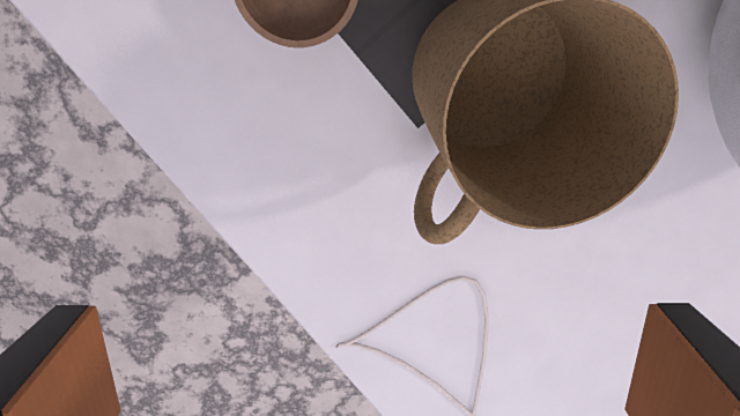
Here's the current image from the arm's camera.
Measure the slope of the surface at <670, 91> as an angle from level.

89 deg.

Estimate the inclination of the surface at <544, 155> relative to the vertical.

2 deg.

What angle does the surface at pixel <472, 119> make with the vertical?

90 deg.

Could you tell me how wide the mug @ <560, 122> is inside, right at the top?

9.2 cm.

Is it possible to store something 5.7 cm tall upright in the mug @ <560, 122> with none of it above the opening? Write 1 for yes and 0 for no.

1

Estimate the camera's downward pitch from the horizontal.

66 deg.

